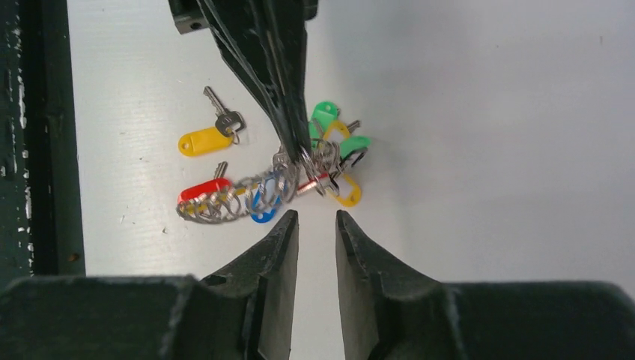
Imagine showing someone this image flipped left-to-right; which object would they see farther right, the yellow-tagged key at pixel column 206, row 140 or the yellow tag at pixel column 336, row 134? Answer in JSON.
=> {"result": "the yellow-tagged key"}
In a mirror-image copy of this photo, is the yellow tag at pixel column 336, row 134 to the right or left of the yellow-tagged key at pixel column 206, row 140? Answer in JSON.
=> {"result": "left"}
